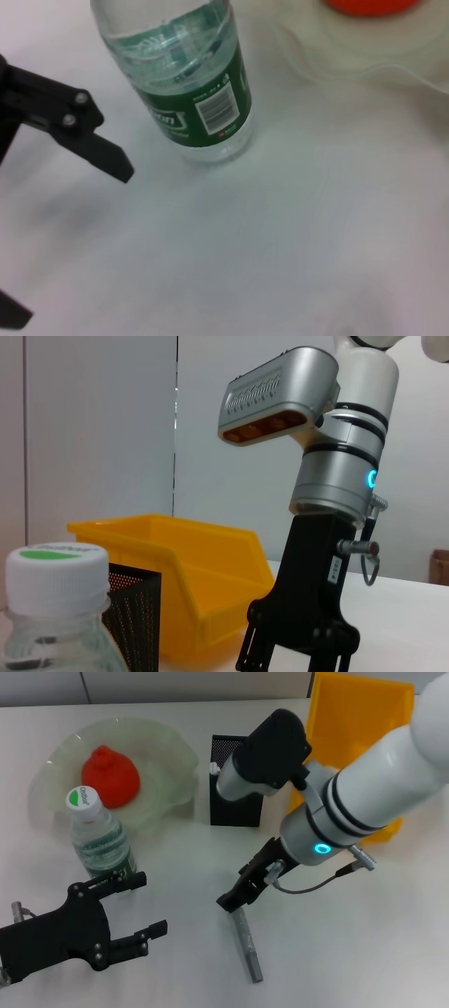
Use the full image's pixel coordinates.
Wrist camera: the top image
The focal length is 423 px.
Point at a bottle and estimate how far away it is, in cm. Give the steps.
Location: (204, 91)
Edges: (131, 85), (243, 62)
Apparent size = √((243 - 131)² + (85 - 62)²) = 114 px
Real size ≈ 5.5 cm
Distance = focal length × real size / apparent size = 423 × 5.5 / 114 = 20.4 cm
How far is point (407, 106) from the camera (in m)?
0.27
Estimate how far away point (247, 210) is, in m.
0.25
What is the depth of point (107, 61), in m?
0.33
